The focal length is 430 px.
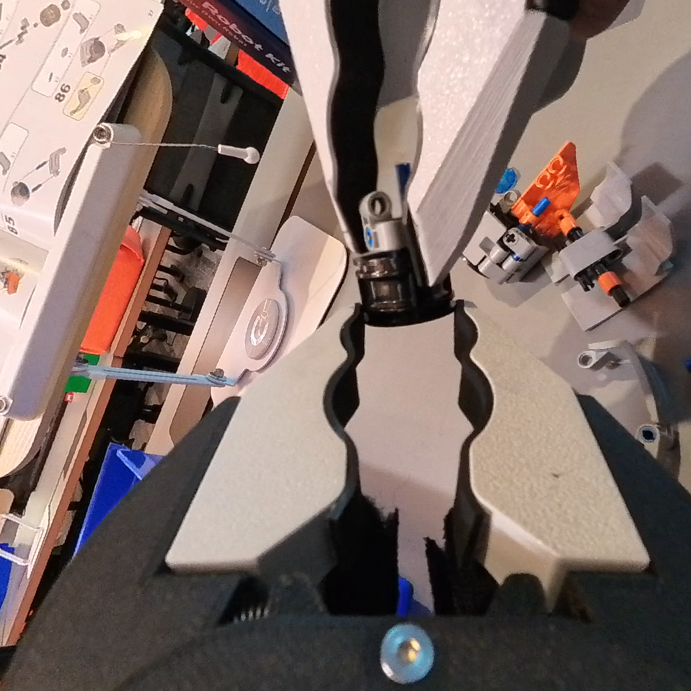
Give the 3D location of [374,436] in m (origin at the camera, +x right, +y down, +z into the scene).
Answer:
(0.021, 0.060, 0.284)

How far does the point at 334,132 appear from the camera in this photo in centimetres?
11.3

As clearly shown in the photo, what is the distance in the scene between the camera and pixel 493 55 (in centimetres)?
7.6

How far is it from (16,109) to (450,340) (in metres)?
0.324

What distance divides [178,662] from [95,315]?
1793 mm

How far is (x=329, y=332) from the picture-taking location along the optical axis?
117mm

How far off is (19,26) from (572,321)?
40.4 cm

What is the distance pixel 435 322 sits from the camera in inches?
10.49

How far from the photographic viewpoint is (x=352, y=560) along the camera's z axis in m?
0.231

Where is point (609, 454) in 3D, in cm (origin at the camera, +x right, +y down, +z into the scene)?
(4.8, 2.0, 7.2)

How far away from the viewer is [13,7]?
333mm

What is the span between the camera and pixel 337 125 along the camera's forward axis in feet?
0.370

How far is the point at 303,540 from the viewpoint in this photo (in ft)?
0.222

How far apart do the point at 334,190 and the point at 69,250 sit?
262mm

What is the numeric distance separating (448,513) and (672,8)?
10.73 inches

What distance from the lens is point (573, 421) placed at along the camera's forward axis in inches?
3.15

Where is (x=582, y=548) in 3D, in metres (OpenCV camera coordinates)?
(0.035, 0.030, 0.059)

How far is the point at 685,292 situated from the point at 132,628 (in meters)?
0.196
